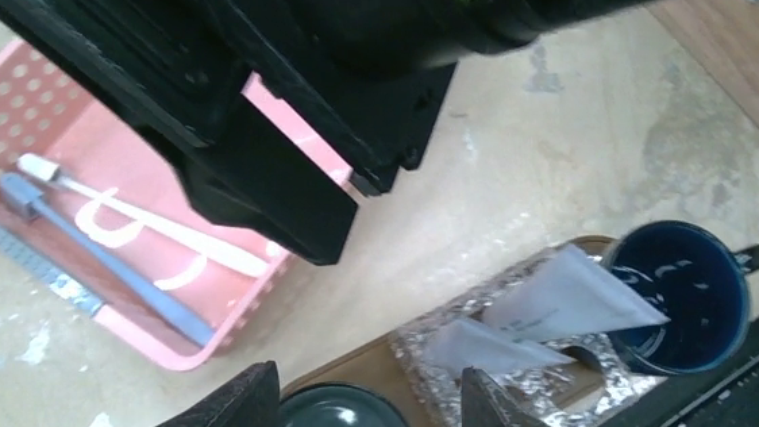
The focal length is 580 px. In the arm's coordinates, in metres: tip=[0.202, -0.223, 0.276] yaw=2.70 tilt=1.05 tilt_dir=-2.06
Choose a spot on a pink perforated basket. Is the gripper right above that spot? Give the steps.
Pink perforated basket: at (22, 111)
Where the gripper would land: (356, 391)
Error right in the picture ≈ -0.220 m
Error up in the picture ≈ 0.178 m
Picture right, in the arm's axes = (cos(yaw), sin(yaw)) = (cos(2.70), sin(2.70)) = (-0.904, 0.427)
Picture up, in the arm's axes = (-sin(yaw), cos(yaw)) = (-0.427, -0.904)
Move = error right * picture right + error up * picture up = -0.220 * (-0.904, 0.427) + 0.178 * (-0.427, -0.904) = (0.123, -0.255) m
Goal = tip + move = (0.202, -0.223) + (0.123, -0.255) = (0.325, -0.478) m
Length of the move = sqrt(0.123^2 + (-0.255)^2) = 0.283 m
Lined up (within 0.02 m)? 0.283 >= 0.02, so no
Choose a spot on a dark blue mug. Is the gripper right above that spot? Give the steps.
Dark blue mug: at (670, 260)
Where the gripper would land: (356, 391)
Error right in the picture ≈ 0.197 m
Error up in the picture ≈ 0.084 m
Picture right, in the arm's axes = (cos(yaw), sin(yaw)) = (cos(2.70), sin(2.70)) = (-0.904, 0.427)
Picture up, in the arm's axes = (-sin(yaw), cos(yaw)) = (-0.427, -0.904)
Move = error right * picture right + error up * picture up = 0.197 * (-0.904, 0.427) + 0.084 * (-0.427, -0.904) = (-0.214, 0.008) m
Goal = tip + move = (0.202, -0.223) + (-0.214, 0.008) = (-0.012, -0.215) m
Length of the move = sqrt((-0.214)^2 + 0.008^2) = 0.214 m
Lined up (within 0.02 m)? 0.214 >= 0.02, so no
